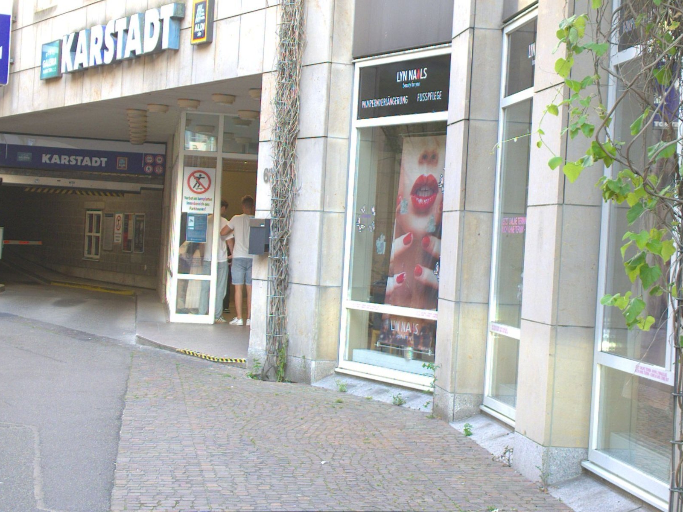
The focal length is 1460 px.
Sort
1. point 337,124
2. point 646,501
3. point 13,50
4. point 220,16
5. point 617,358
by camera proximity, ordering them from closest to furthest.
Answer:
point 646,501
point 617,358
point 337,124
point 220,16
point 13,50

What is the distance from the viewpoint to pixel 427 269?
45.2ft

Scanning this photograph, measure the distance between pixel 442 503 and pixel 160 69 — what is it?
11.4m

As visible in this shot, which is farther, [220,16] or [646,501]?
[220,16]

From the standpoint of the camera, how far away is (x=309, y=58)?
15.1 metres

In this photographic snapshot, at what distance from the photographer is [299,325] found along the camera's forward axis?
15.2m

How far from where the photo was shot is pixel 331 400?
13.7m

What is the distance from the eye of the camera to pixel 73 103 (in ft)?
72.2

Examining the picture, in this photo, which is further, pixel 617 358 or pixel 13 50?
pixel 13 50

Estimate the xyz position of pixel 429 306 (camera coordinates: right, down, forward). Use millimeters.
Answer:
(818, 462, 13563)

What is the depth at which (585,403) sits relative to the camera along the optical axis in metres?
9.07

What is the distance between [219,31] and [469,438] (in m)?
7.40

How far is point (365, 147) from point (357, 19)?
1292 mm

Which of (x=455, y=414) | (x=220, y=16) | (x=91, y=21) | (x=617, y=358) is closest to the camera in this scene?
(x=617, y=358)

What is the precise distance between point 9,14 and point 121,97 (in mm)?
4945

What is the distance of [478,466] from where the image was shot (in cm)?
996

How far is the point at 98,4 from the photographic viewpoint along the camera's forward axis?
21.2 m

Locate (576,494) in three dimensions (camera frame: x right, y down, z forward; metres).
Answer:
(1.43, 1.43, 8.90)

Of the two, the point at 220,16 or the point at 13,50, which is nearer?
the point at 220,16

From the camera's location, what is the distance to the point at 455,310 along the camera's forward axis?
40.5 ft

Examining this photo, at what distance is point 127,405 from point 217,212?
30.0 feet

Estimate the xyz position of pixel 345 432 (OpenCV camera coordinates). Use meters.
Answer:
(0.03, 1.37, 11.39)

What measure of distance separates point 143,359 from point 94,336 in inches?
134
